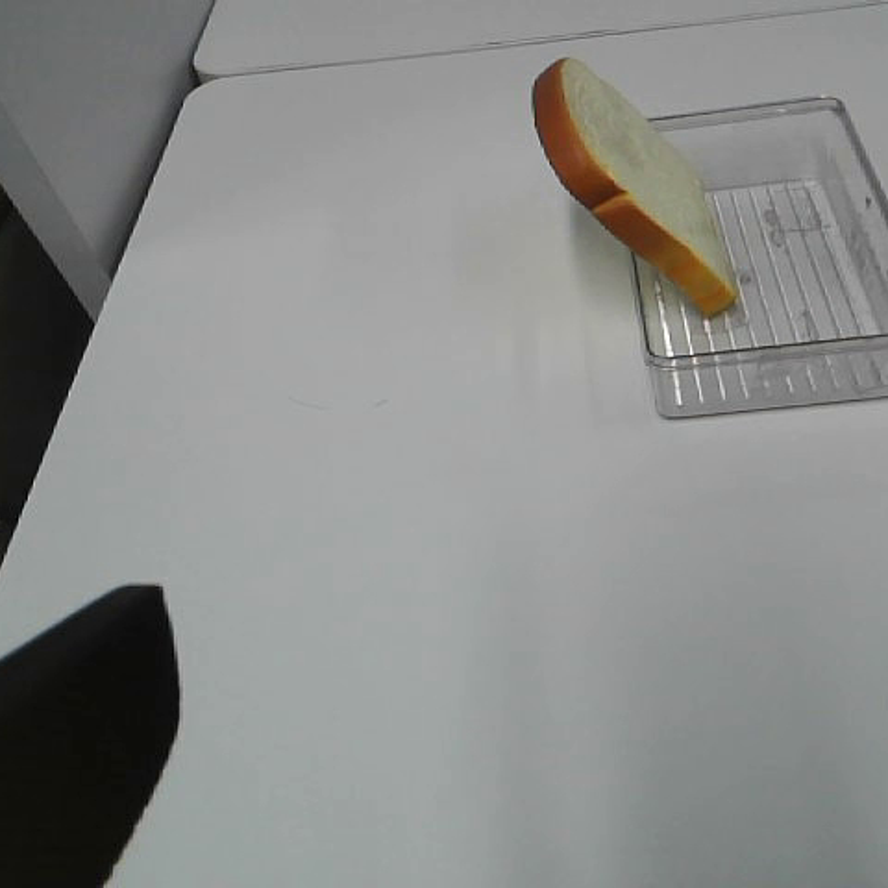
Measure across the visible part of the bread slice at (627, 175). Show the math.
Real span ≈ 14.7 cm
Opposite edges: (535, 83), (736, 284)
Apparent span = √((736 - 535)² + (284 - 83)²) = 284 px
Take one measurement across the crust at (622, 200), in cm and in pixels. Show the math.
Real span ≈ 14.5 cm
Opposite edges: (536, 82), (706, 315)
Apparent span = √((706 - 536)² + (315 - 82)²) = 288 px
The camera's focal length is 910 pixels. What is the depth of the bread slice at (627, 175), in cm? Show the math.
Distance from the camera = focal length · real span / apparent span = 910 · 14.7 / 284 = 47.1 cm
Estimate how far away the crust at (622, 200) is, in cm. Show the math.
Distance from the camera = focal length · real span / apparent span = 910 · 14.5 / 288 = 45.8 cm
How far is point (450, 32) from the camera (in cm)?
70.7
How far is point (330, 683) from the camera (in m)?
0.377
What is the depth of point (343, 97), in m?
0.664
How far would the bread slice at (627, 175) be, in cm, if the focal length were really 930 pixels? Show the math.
Distance from the camera = focal length · real span / apparent span = 930 · 14.7 / 284 = 48.1 cm
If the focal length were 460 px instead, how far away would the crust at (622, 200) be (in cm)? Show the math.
Distance from the camera = focal length · real span / apparent span = 460 · 14.5 / 288 = 23.2 cm
